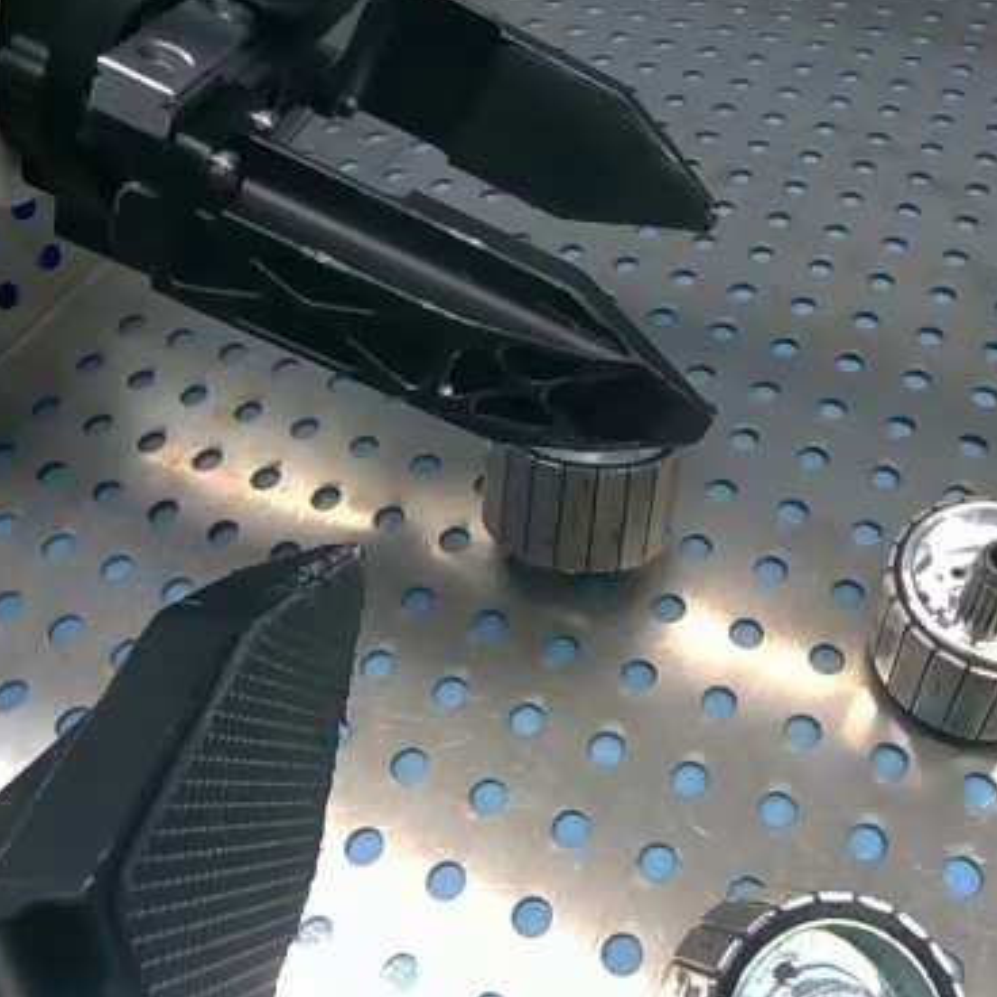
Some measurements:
The estimate for the length of the roller is 1.4 in.
